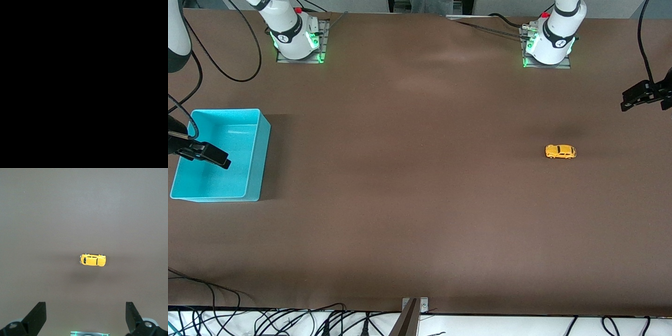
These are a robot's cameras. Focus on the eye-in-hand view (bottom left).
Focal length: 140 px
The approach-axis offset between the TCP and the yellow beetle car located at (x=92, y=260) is 39.2 cm.
